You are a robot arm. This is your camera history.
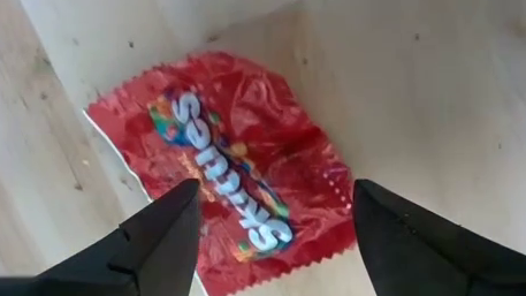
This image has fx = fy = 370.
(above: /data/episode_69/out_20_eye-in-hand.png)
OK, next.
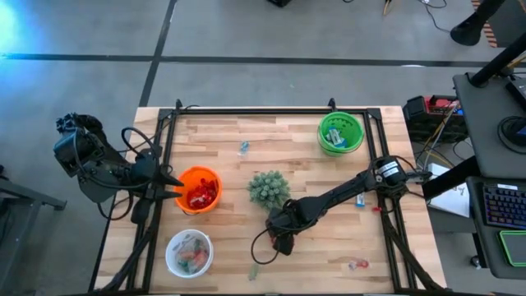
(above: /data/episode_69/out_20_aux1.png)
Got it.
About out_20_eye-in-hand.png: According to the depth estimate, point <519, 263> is 63 millimeters from the camera.
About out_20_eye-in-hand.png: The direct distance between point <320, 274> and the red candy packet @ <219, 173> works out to 52 millimeters.
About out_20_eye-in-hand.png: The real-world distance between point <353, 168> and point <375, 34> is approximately 43 millimeters.
